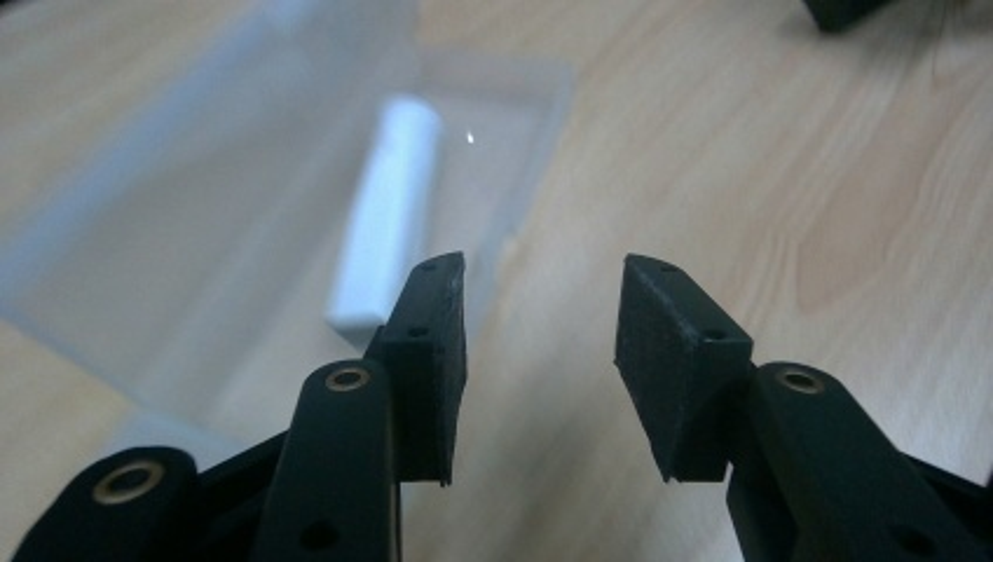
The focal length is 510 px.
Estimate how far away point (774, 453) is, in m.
0.063
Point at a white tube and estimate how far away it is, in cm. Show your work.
Position in the image: (387, 211)
Edge pixels: (352, 211), (419, 231)
Span in pixels = √((419 - 352)² + (231 - 211)²) = 70 px
Actual span ≈ 2.4 cm
Depth = focal length × actual span / span in pixels = 510 × 2.4 / 70 = 17.5 cm
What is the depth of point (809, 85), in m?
0.209
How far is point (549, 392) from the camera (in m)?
0.148
